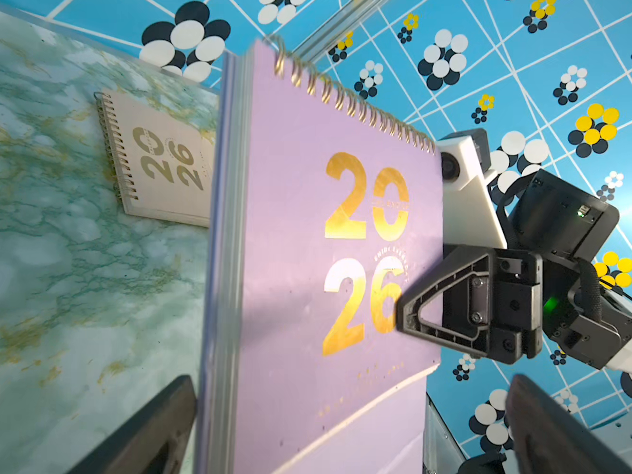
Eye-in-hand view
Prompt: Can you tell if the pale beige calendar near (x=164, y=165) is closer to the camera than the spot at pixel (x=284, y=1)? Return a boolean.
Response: True

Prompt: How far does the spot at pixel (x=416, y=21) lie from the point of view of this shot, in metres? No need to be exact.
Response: 0.65 m

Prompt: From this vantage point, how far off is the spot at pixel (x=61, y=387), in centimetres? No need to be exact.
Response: 23 cm

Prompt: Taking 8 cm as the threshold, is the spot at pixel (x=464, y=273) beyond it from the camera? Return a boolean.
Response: True

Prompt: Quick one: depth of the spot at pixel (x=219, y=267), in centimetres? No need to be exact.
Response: 10 cm

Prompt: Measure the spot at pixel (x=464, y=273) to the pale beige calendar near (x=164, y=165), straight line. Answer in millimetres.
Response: 359 mm

